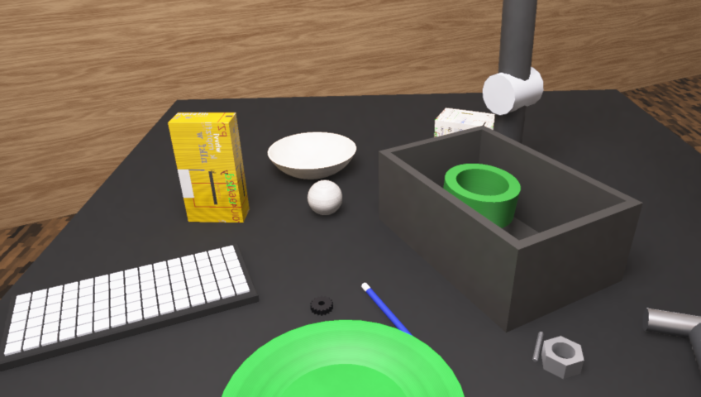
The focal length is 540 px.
**Question:** the depth at the gear at (321, 305)?
[A] 271.5 cm
[B] 68.5 cm
[C] 136.4 cm
[D] 540.3 cm
**Answer:** B

**Question:** What distance is the box at (210, 166) from the camera at?
[A] 83.3 cm
[B] 325.4 cm
[C] 164.7 cm
**Answer:** A

**Question:** Tell me which of the point at (9, 155) and the point at (620, 205) is more distant from the lens.
[A] the point at (9, 155)
[B] the point at (620, 205)
**Answer:** A

